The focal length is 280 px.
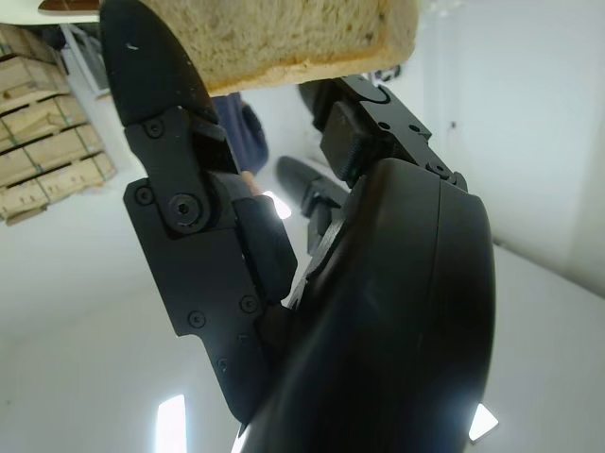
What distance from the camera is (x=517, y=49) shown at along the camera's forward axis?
1.745 meters

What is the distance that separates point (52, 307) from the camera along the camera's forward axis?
2996mm

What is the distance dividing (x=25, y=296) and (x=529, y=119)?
462.9 centimetres

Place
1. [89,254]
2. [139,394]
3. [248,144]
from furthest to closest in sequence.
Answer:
[89,254], [139,394], [248,144]

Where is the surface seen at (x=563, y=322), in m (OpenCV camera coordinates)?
(1.686, 0.621, 1.744)

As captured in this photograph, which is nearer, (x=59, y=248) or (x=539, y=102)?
(x=539, y=102)

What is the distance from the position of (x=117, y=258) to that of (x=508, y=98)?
148.17 inches

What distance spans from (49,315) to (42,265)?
0.630 meters

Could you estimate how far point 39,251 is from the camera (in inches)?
107.46

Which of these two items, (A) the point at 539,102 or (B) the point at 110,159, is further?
(B) the point at 110,159

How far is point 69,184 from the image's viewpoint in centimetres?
257.1

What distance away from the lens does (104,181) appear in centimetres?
265.5

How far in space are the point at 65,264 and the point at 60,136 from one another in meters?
1.295

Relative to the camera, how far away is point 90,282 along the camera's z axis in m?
3.056

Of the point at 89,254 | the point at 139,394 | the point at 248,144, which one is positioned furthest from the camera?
the point at 89,254

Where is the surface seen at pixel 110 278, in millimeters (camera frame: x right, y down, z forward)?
(-2030, 613, 3125)

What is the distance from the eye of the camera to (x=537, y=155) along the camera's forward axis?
1.904 metres

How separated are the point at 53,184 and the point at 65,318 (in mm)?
1555

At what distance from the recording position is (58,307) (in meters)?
3.020

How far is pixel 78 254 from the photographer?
9.488 feet

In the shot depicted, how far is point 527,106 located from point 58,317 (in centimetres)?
463.6

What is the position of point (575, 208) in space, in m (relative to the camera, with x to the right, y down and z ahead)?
(1.814, -0.098, 1.805)
